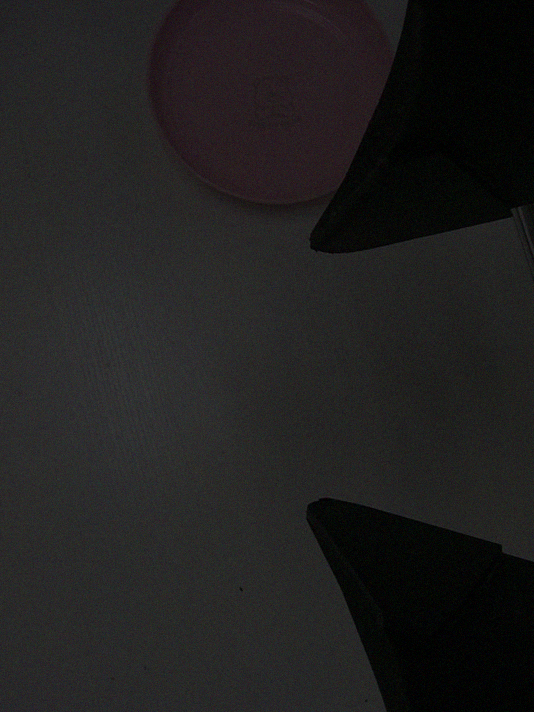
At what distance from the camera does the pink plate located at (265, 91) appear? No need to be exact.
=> Maybe 37 cm.
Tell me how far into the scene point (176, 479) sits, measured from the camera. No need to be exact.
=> Roughly 35 cm.
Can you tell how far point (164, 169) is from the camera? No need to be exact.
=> It's about 37 cm away.
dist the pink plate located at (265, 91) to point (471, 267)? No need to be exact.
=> They're about 23 cm apart.
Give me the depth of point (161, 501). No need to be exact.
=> Roughly 35 cm.
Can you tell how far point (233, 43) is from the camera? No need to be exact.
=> It's 37 cm away.
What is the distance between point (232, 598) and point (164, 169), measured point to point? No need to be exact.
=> I get 35 cm.
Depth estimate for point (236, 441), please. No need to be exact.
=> Roughly 36 cm.
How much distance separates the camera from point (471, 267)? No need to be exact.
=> 38 cm, roughly.
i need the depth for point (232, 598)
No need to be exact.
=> 35 cm or so.
